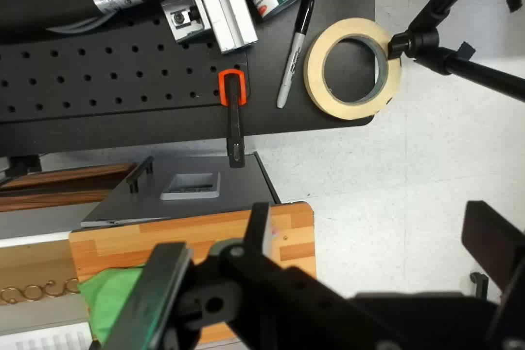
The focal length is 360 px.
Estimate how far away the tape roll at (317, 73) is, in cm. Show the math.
Real span ≈ 16.2 cm
Opposite edges: (303, 69), (400, 69)
Apparent span = 400 - 303 = 97 px
Depth = focal length · real span / apparent span = 360 · 16.2 / 97 = 60.1 cm
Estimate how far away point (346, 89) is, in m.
0.590
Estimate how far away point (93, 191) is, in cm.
75.9
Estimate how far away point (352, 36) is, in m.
0.553
